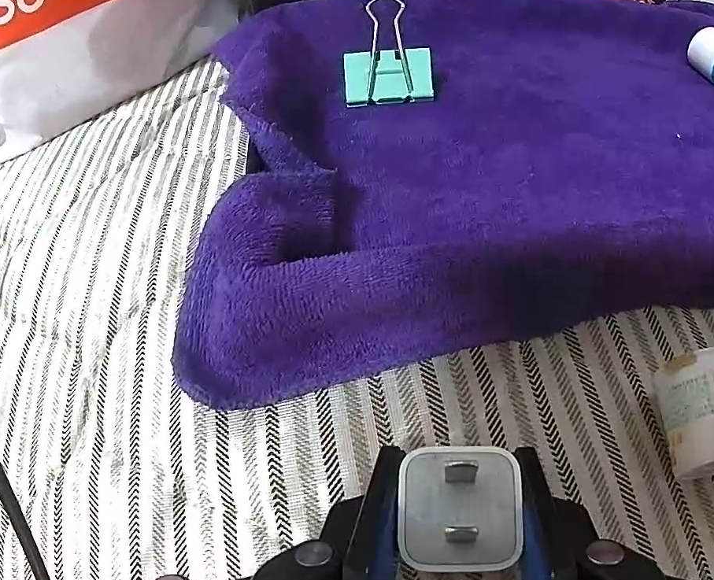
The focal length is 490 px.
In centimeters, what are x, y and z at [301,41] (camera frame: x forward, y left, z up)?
(23.3, 3.5, 13.2)

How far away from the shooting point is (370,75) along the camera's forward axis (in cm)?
21.2

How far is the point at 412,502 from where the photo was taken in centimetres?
8.8

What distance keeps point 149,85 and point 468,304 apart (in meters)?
0.261

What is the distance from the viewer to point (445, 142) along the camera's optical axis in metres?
0.198

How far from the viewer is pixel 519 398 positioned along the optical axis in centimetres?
13.1

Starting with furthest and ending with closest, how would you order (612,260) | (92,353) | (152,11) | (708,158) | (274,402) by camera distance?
(152,11)
(708,158)
(92,353)
(274,402)
(612,260)

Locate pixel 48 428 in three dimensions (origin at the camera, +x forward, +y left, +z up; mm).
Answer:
(143, 114, -44)

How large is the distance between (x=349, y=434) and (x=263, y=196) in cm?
7.2

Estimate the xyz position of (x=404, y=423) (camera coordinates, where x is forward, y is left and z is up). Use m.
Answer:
(0.131, -0.013, -0.037)

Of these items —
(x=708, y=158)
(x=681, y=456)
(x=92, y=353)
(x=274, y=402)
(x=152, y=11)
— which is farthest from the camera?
(x=152, y=11)

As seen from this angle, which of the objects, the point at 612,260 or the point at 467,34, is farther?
the point at 467,34

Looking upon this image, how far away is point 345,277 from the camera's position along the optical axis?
0.383 ft

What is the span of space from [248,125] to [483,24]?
0.565 ft

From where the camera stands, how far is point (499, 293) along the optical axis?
0.123 meters

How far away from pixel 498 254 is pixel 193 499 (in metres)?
0.109

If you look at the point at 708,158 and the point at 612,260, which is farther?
the point at 708,158

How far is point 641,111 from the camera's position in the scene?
209 millimetres

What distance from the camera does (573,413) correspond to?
12.6cm

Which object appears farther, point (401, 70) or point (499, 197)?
point (401, 70)

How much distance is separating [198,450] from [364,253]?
0.248 ft

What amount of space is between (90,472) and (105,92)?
0.746 feet

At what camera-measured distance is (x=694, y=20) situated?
0.236m
